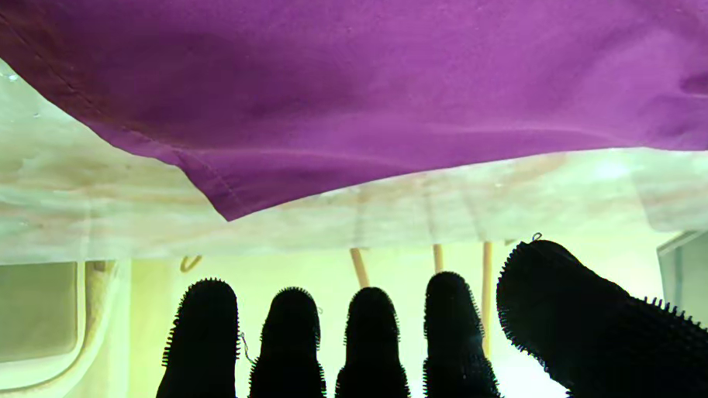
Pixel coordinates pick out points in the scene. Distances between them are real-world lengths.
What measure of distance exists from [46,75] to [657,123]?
23.8 centimetres

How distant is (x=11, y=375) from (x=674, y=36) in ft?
1.617

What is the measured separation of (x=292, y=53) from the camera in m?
0.127

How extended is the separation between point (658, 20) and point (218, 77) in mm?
138

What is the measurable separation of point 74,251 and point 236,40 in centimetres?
29.3

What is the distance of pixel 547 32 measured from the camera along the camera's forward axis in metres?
0.132

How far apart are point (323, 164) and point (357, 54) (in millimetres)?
79

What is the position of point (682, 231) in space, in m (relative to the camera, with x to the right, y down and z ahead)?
(0.432, 0.043, 0.532)

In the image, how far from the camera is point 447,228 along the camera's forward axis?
0.405m

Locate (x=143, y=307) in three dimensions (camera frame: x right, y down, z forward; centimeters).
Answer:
(-20.3, 10.6, 41.6)

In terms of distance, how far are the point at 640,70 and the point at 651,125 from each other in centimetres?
5.3

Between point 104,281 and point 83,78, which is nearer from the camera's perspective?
point 83,78

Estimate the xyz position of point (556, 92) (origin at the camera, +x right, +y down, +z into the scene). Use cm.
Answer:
(7.9, -4.1, 16.4)

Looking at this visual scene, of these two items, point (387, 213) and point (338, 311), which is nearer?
point (387, 213)

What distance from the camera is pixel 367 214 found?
12.89 inches

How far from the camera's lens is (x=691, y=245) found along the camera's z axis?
53.3cm

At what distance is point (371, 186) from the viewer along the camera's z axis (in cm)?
26.9

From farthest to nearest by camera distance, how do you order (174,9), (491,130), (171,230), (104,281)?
(104,281)
(171,230)
(491,130)
(174,9)

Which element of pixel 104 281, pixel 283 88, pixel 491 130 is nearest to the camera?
pixel 283 88

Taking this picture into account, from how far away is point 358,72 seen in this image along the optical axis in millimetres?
141

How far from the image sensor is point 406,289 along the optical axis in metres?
0.470

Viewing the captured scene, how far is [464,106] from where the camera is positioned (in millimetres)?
167

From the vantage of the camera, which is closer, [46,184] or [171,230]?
[46,184]
